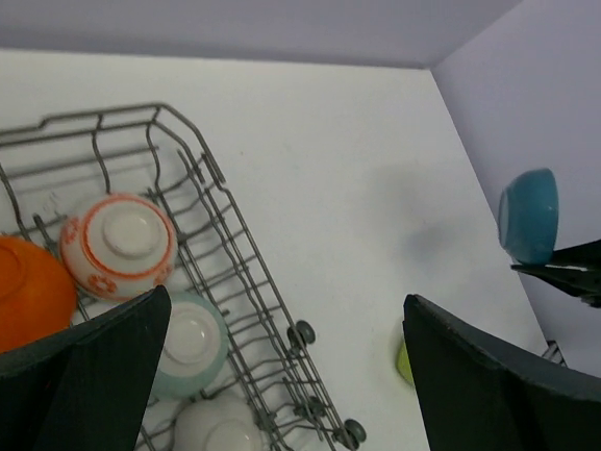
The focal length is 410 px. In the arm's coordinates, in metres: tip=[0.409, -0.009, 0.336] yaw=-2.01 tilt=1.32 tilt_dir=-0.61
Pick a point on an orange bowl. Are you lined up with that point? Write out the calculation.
Orange bowl: at (22, 291)
Going straight down, the gripper lands at: (112, 372)
Gap right in the image: about -0.089 m
Gap up in the image: about 0.046 m
Image right, in the arm's axes = (cos(yaw), sin(yaw)) = (cos(-2.01), sin(-2.01)) = (-0.425, -0.905)
Image up, in the arm's axes = (-sin(yaw), cos(yaw)) = (0.905, -0.425)
Move = gap right * image right + gap up * image up = -0.089 * (-0.425, -0.905) + 0.046 * (0.905, -0.425) = (0.079, 0.061) m
New position = tip + move = (0.409, -0.009) + (0.079, 0.061) = (0.488, 0.052) m
Length of the move = sqrt(0.079^2 + 0.061^2) = 0.100 m
Lined up (within 0.02 m)? 0.100 >= 0.02, so no
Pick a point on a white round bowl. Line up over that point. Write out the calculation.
White round bowl: at (119, 247)
Going straight down, the gripper lands at: (112, 372)
Gap right in the image: about -0.027 m
Gap up in the image: about 0.099 m
Image right, in the arm's axes = (cos(yaw), sin(yaw)) = (cos(-2.01), sin(-2.01)) = (-0.425, -0.905)
Image up, in the arm's axes = (-sin(yaw), cos(yaw)) = (0.905, -0.425)
Move = gap right * image right + gap up * image up = -0.027 * (-0.425, -0.905) + 0.099 * (0.905, -0.425) = (0.101, -0.018) m
New position = tip + move = (0.409, -0.009) + (0.101, -0.018) = (0.510, -0.027) m
Length of the move = sqrt(0.101^2 + (-0.018)^2) = 0.103 m
Already lined up (within 0.02 m)? 0.103 >= 0.02, so no
